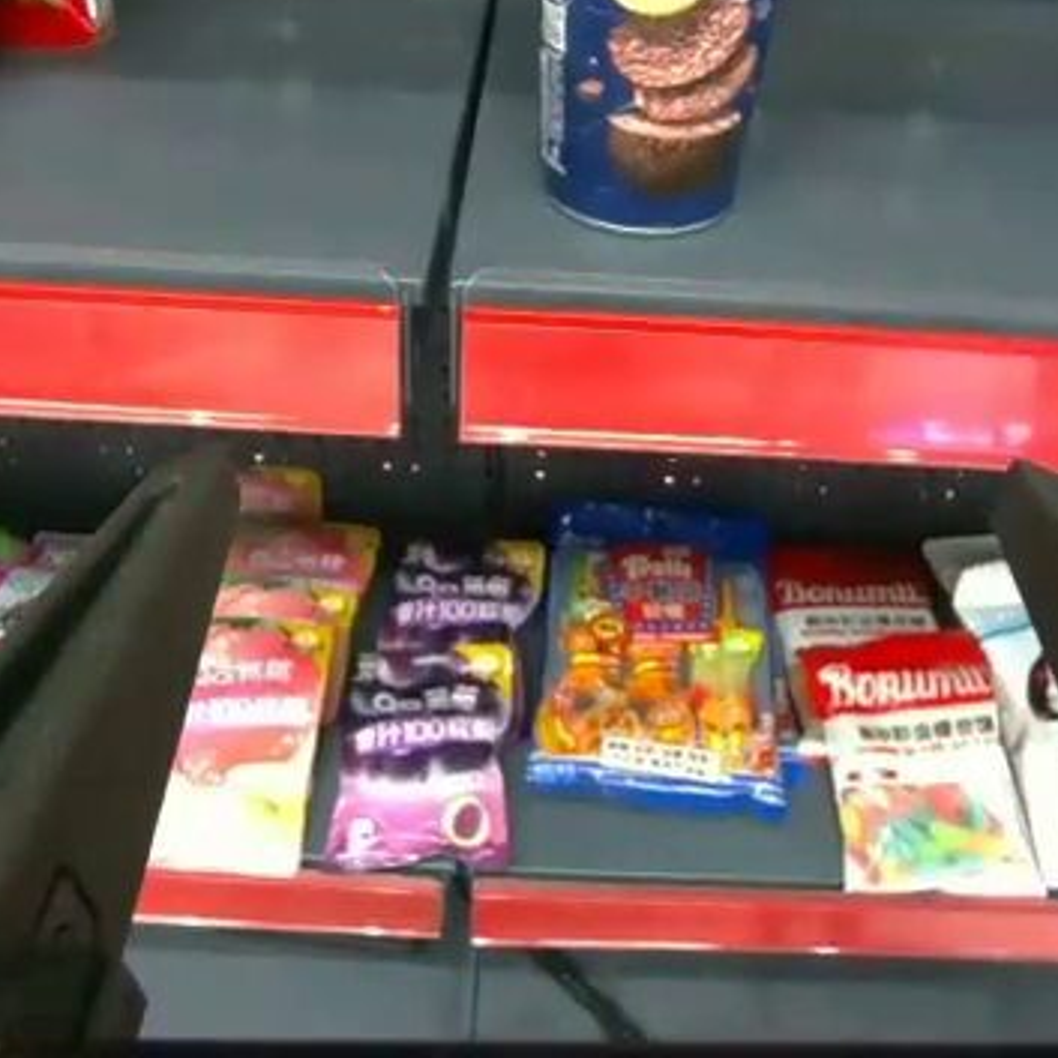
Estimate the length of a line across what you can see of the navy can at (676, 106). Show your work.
Real size: about 6.4 cm
Endpoints: (543, 106), (753, 106)
Apparent size = 753 - 543 = 210 px
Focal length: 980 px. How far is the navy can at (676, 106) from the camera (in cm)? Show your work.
Depth = focal length * real size / apparent size = 980 * 6.4 / 210 = 29.9 cm
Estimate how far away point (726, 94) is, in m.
0.287
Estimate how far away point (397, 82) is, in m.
0.385
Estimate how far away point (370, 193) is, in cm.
32.3
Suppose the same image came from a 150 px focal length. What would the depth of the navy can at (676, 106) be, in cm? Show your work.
Depth = focal length * real size / apparent size = 150 * 6.4 / 210 = 4.6 cm
